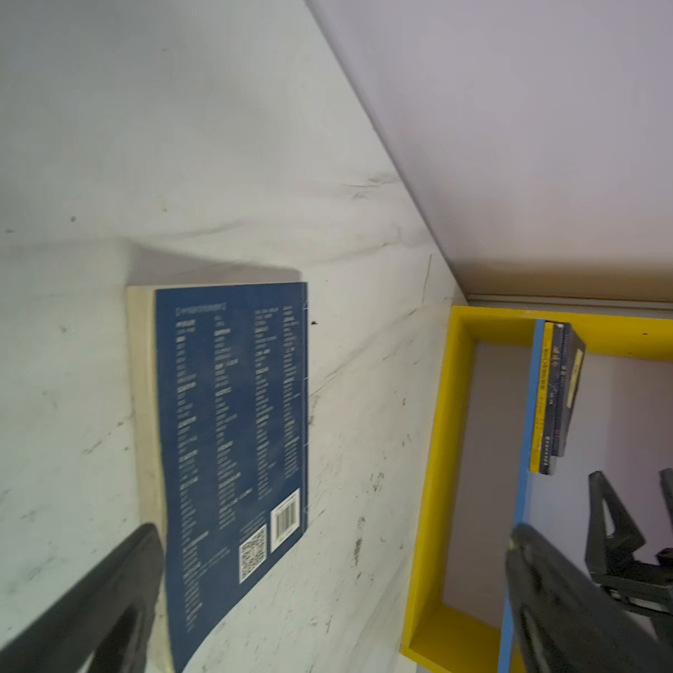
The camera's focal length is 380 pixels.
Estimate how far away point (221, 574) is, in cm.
21.9
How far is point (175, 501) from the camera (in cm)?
18.4
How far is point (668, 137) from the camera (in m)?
0.342
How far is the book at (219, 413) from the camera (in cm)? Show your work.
True size ≈ 18.1 cm
Opposite edges: (216, 286), (224, 615)
Size in the image = √((224 − 216)² + (615 − 286)²) = 329 px
Distance from the camera = focal length × true size ÷ size in the image = 380 × 18.1 ÷ 329 = 20.9 cm
